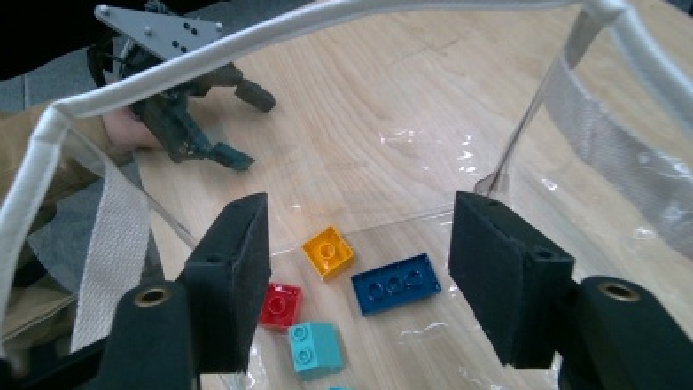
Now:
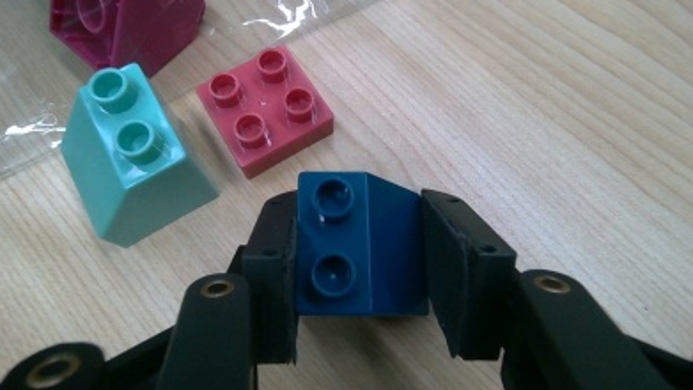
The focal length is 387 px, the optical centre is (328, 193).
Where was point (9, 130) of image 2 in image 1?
out of view
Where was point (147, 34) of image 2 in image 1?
out of view
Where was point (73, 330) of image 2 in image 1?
out of view
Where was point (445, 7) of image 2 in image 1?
out of view
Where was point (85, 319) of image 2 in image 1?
out of view
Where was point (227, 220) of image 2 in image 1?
out of view
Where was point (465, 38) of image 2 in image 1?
out of view
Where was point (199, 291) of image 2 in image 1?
on the gripper
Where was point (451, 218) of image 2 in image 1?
on the gripper
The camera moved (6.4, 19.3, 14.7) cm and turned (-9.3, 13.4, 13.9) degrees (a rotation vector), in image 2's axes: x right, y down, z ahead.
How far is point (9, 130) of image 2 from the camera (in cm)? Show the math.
Same point in image 1: out of view, so can't triangulate
Depth ≈ 12.2 cm
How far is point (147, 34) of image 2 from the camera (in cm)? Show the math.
Same point in image 1: out of view, so can't triangulate
Depth ≈ 11.7 cm
